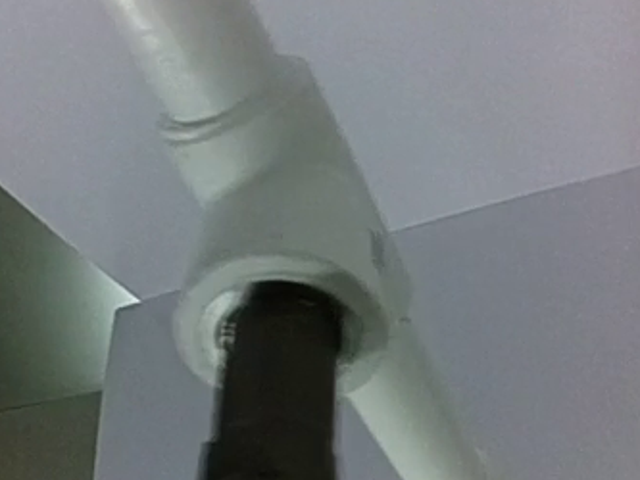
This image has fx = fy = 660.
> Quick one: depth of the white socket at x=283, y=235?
about 4.4 inches
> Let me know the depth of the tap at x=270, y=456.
about 3.3 inches
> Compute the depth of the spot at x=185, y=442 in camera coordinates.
about 30.4 inches
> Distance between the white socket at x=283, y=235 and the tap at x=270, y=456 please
about 1.6 inches
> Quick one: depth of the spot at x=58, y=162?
about 28.1 inches
